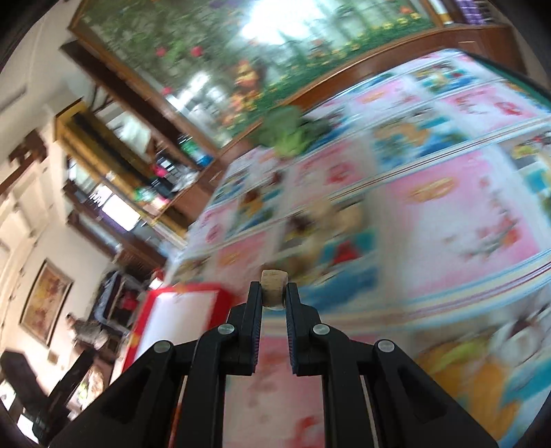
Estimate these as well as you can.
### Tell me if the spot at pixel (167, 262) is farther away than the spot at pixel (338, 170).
yep

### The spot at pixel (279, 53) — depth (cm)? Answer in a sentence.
That's 90 cm.

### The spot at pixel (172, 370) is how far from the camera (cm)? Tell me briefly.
6 cm, roughly.

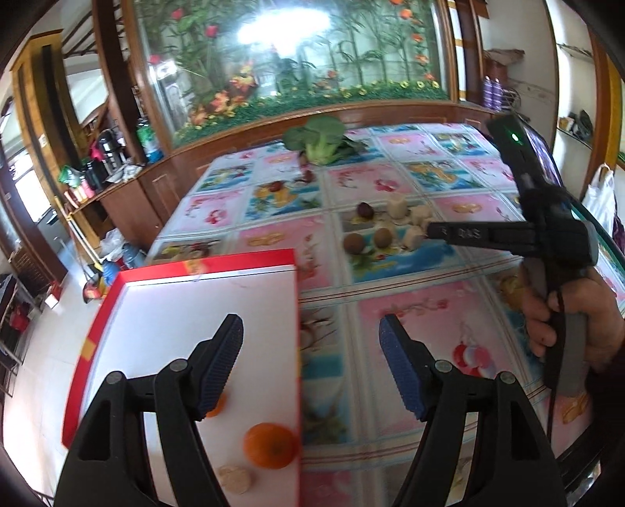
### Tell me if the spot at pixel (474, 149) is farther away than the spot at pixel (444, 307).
yep

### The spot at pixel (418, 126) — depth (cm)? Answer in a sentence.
That's 54 cm.

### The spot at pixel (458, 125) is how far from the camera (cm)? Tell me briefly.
52 cm, roughly.

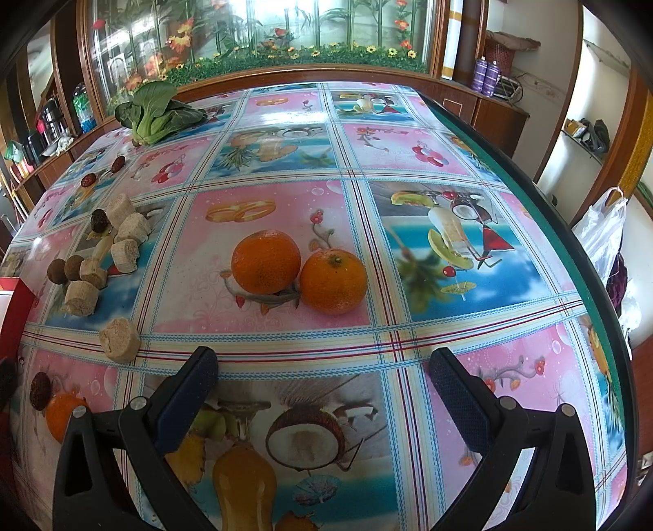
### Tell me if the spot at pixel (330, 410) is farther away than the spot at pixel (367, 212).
nope

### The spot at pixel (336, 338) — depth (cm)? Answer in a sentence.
That's 12 cm.

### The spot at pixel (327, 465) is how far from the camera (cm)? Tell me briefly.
8 cm, roughly.

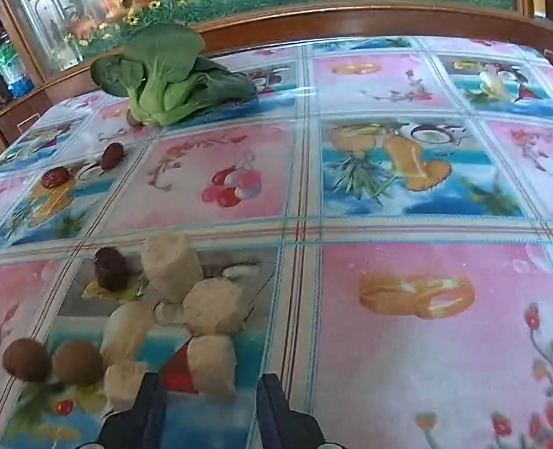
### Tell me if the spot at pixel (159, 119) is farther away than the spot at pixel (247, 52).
nope

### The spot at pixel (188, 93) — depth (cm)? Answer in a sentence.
That's 33 cm.

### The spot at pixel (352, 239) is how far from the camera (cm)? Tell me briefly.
18 cm, roughly.

